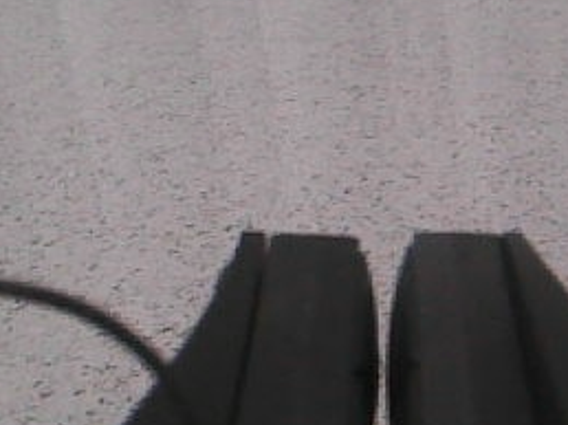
If I'm looking through this camera, how far away is point (430, 223)?
35.1 centimeters

Guess how far point (282, 298) is from the lens.
10.3 centimeters

Point (430, 223) is how far from point (150, 291)?
9.0 centimeters

In three-dimensional space, how far apart are point (282, 298) and point (179, 234)?
26.4 centimeters

depth of point (430, 293)
10.6 centimeters

What's the distance to point (348, 313) from the camera position?
10.1 centimeters

What's the camera depth reading for point (179, 234)?
36.5 centimeters

Determine whether point (150, 291) or point (443, 159) is closer to the camera.
point (150, 291)

